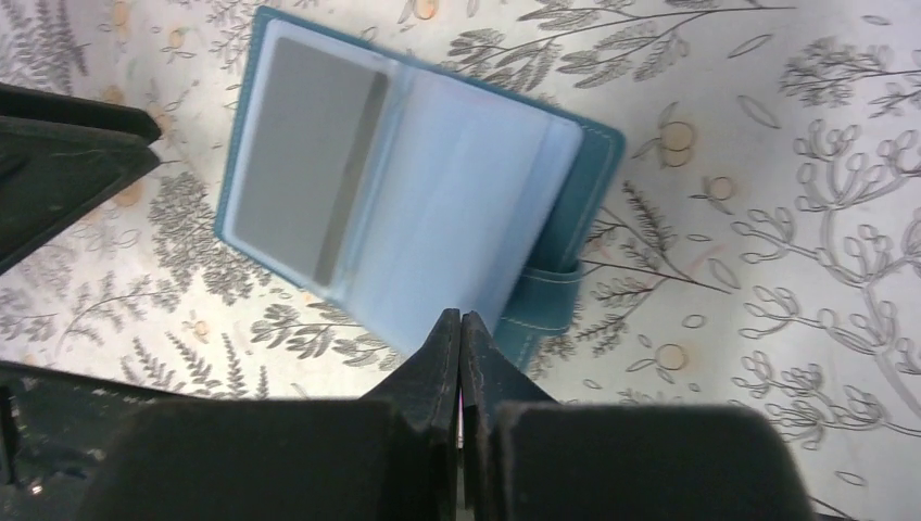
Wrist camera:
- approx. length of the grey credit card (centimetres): 8.4
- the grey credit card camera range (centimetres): 18.3
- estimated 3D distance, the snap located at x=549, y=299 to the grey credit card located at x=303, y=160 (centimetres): 10.9
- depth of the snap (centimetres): 15.3
